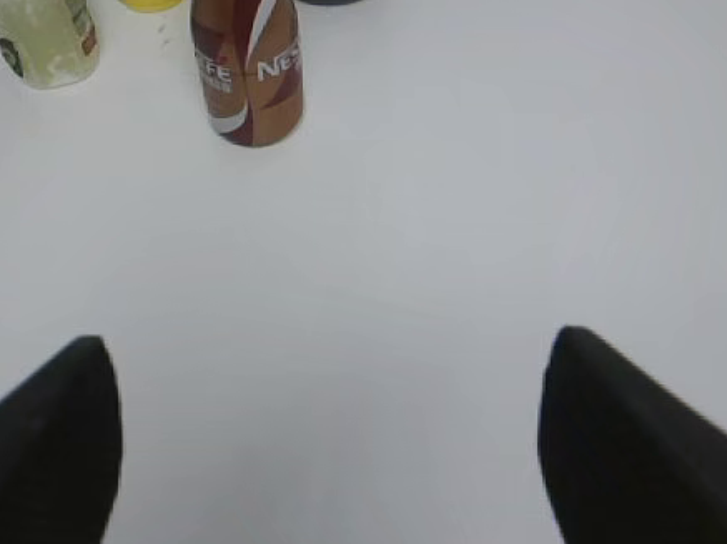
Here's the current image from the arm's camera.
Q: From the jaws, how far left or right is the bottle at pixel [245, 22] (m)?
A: Left 0.037 meters.
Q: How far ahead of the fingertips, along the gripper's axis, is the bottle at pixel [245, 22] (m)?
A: Roughly 0.297 meters.
